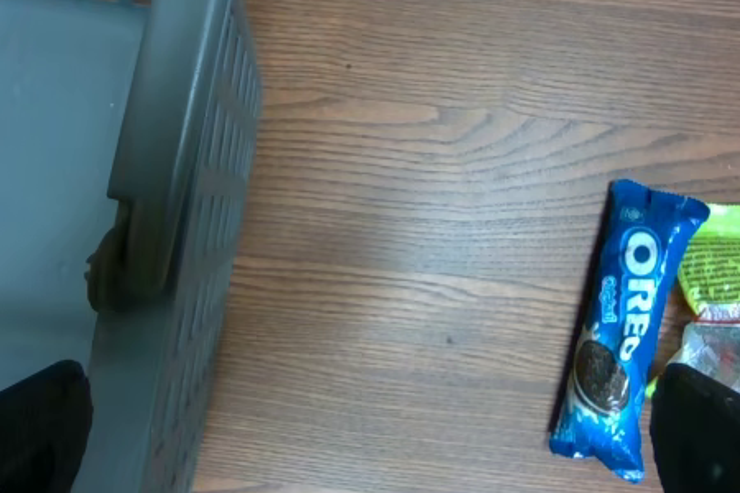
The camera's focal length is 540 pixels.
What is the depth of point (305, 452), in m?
0.384
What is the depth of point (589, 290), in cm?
39.3
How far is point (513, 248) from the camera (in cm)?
39.2
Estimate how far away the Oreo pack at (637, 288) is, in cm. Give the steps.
Real span ≈ 18.7 cm
Edges: (595, 455), (662, 192)
Span in the image = √((662 - 595)² + (455 - 192)²) = 271 px
Distance = focal length × real span / span in the image = 540 × 18.7 / 271 = 37.3 cm
